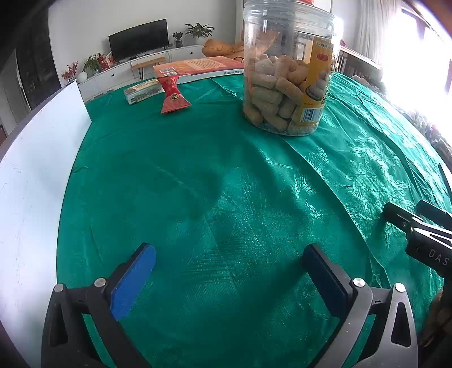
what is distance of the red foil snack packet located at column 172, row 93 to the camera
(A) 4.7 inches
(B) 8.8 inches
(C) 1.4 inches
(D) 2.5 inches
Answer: B
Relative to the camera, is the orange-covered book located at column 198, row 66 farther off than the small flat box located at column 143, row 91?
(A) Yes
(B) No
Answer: A
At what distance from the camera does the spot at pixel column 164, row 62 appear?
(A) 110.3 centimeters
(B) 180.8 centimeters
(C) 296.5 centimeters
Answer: B
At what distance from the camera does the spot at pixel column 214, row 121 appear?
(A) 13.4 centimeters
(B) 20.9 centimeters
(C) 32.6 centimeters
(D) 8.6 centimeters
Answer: B
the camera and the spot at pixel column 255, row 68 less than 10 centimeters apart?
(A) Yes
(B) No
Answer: B
